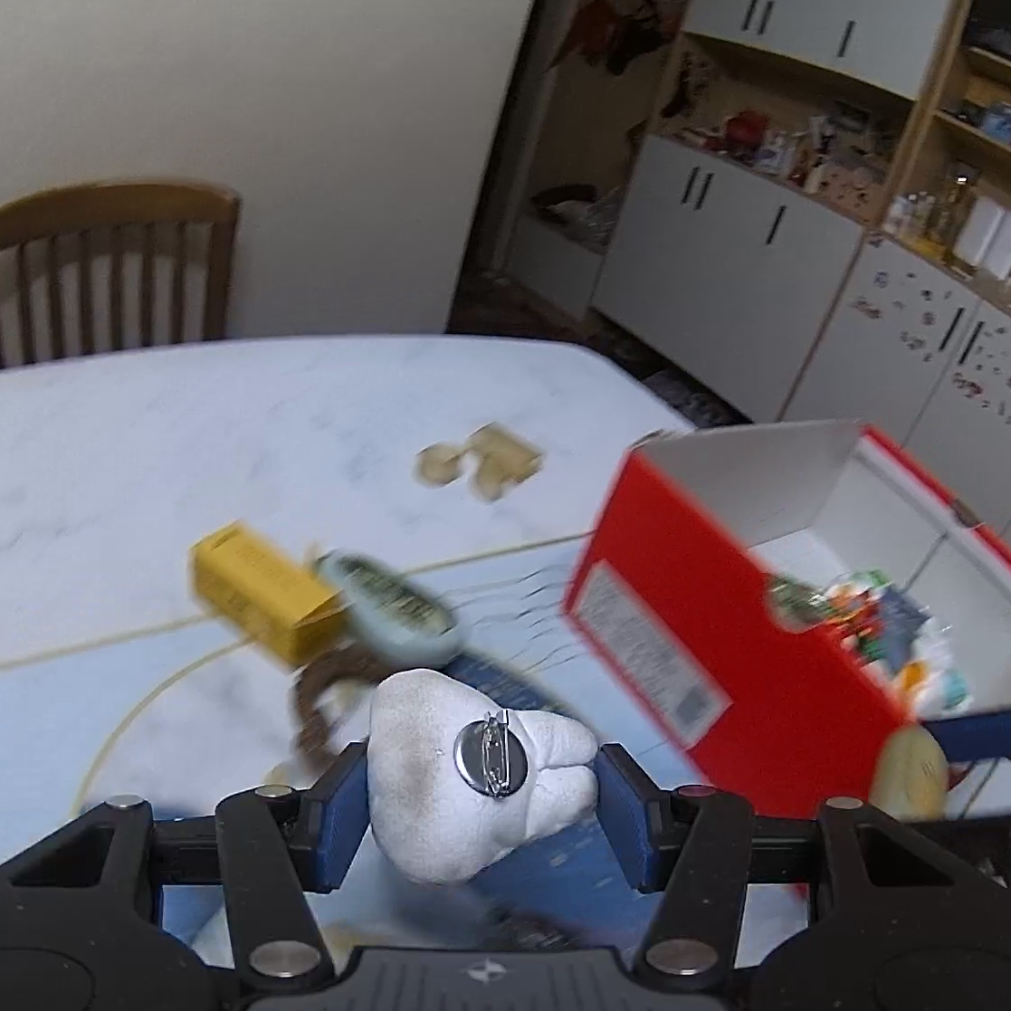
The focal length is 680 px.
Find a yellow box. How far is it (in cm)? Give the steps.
Location: (243, 576)
Edges: (241, 626), (289, 560)
Apparent size = √((289 − 241)² + (626 − 560)²) = 82 px
Real size ≈ 3.9 cm
Depth = focal length × real size ÷ apparent size = 680 × 3.9 ÷ 82 = 32.3 cm
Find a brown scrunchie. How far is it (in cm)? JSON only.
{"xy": [353, 662], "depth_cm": 30.7}
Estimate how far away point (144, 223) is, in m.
0.856
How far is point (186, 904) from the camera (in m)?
0.217
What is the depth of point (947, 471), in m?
1.607
